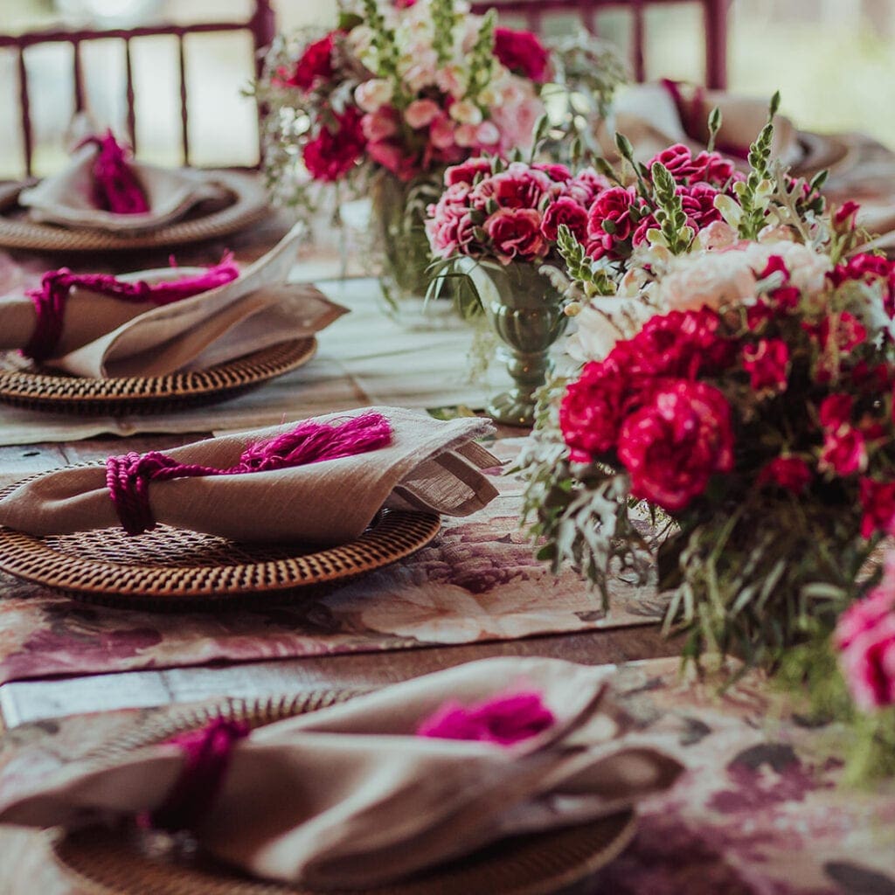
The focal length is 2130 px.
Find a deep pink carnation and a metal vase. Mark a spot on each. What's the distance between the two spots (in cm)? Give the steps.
Deep pink carnation: pixel (676, 443), depth ≈ 128.2 cm
Metal vase: pixel (520, 332), depth ≈ 183.4 cm
Difference in the image plane ≈ 12.2 cm
Depth difference = 183.4 − 128.2 = 55.2 cm
Straight-line distance = √(difference in the image plane² + depth difference²) = √(12.2² + 55.2²) = 56.5 cm
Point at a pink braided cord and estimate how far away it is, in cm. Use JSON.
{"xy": [251, 461], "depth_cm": 156.6}
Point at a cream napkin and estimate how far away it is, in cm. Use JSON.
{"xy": [153, 180], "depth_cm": 244.1}
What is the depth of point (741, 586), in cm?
131.1
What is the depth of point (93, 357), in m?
1.882
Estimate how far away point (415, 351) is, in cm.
209.7
